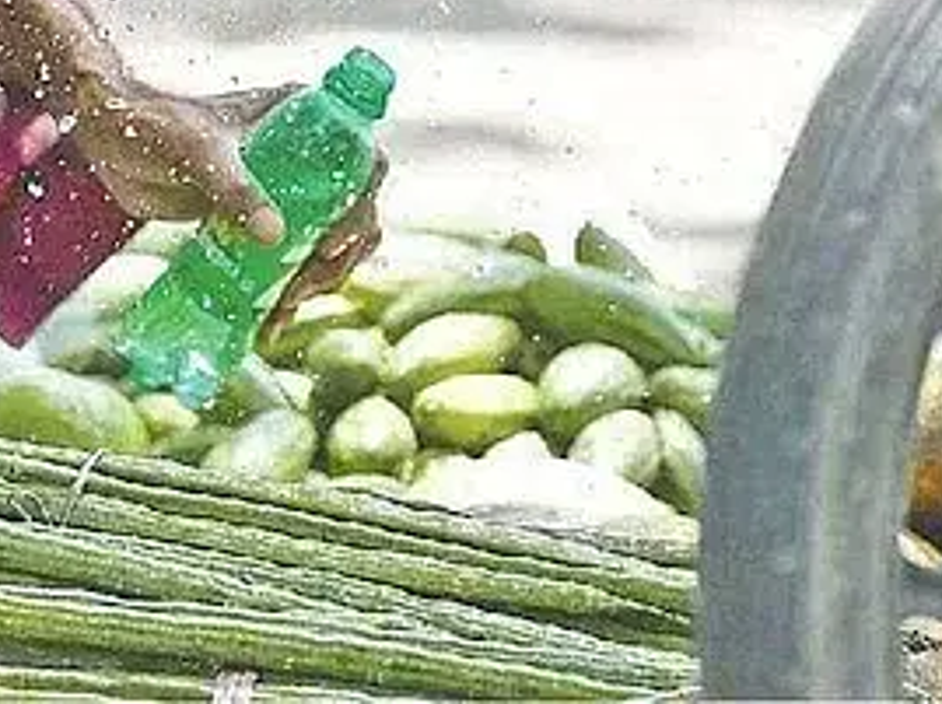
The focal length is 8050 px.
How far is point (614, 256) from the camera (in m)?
7.020
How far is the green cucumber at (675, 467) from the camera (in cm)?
699.2
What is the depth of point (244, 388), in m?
7.043
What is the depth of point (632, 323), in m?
7.066
